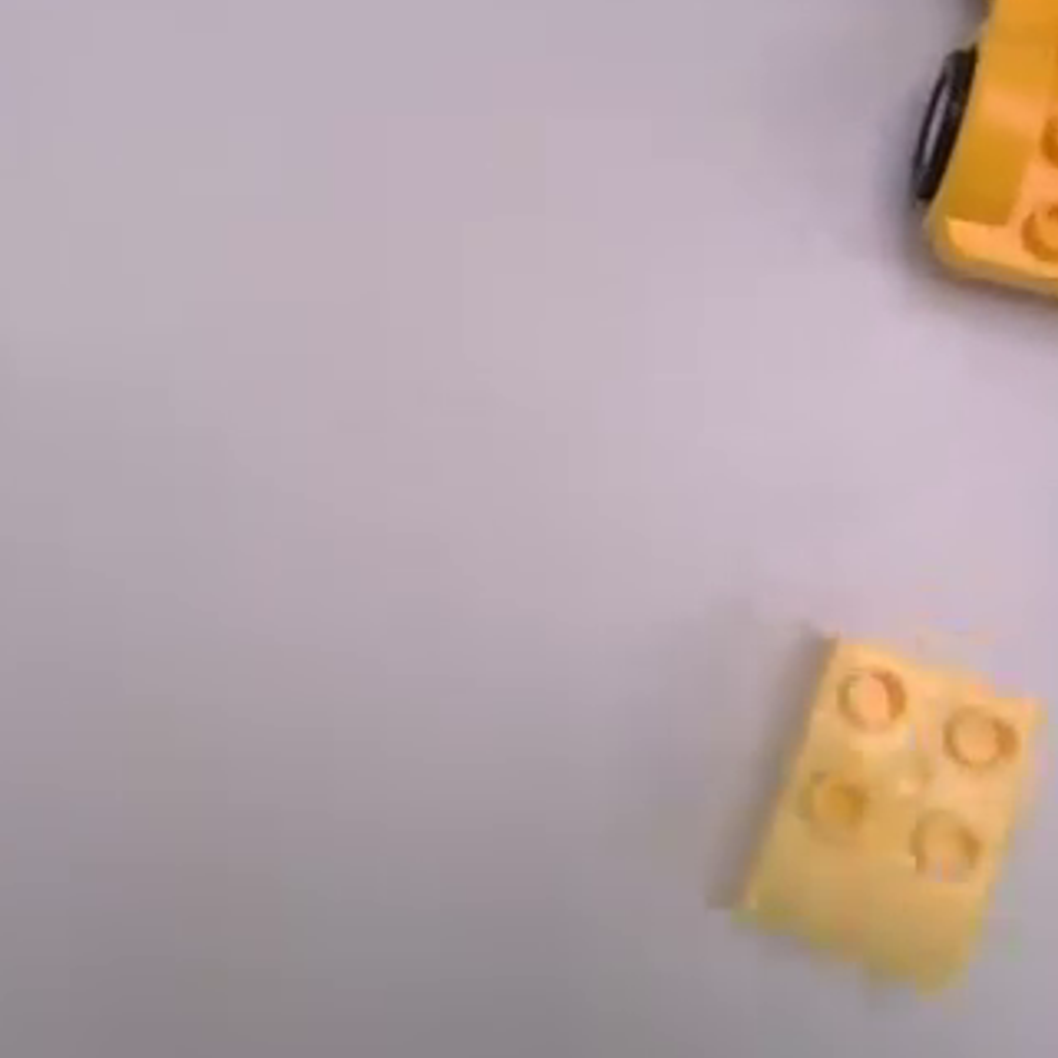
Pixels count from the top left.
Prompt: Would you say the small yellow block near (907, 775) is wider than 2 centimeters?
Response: Yes.

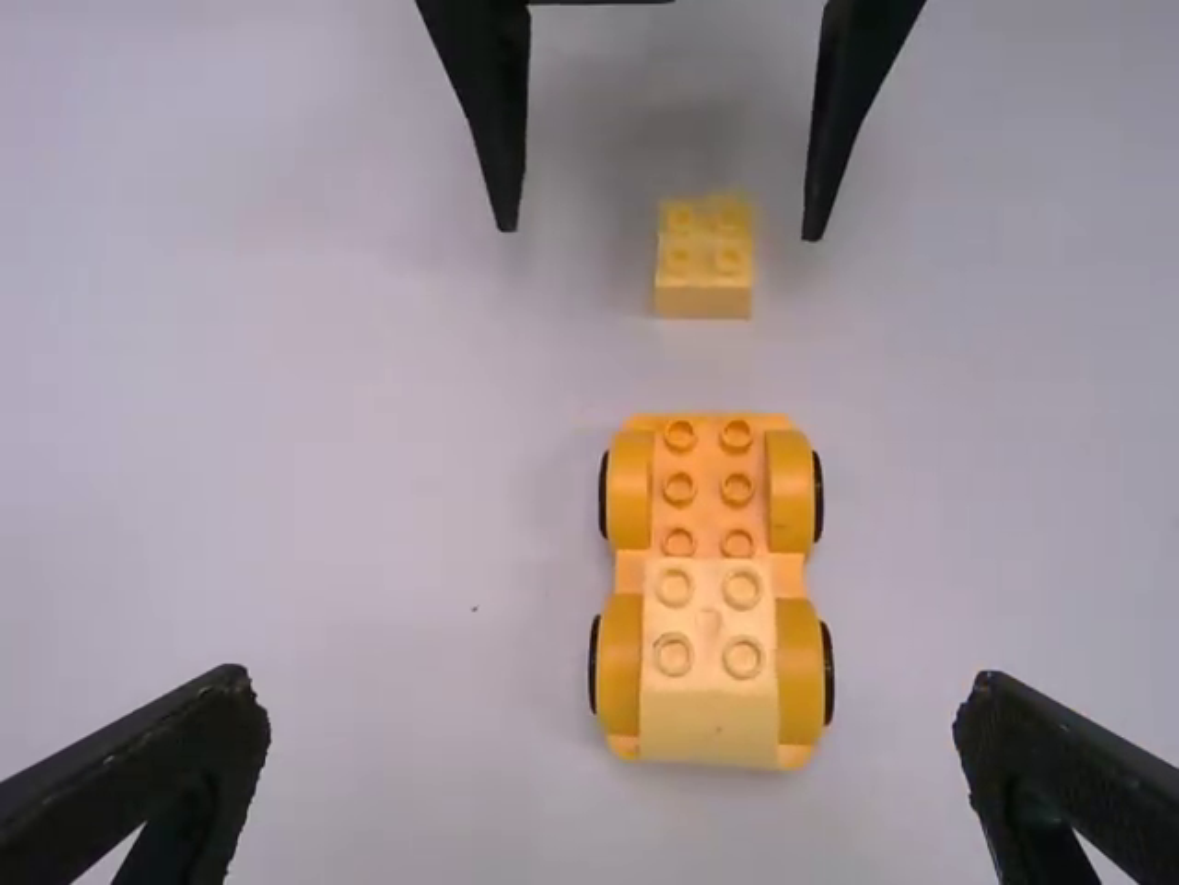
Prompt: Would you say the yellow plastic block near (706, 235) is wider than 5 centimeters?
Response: No.

